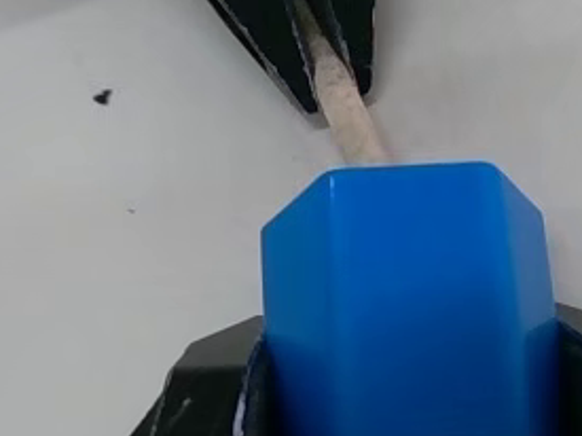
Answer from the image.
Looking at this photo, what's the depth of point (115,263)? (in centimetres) 11.0
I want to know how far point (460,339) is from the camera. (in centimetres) 7.5
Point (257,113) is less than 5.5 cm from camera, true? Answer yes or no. No.
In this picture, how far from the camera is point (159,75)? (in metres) 0.120
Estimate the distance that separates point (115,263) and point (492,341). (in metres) 0.055
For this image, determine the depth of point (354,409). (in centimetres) 7.4
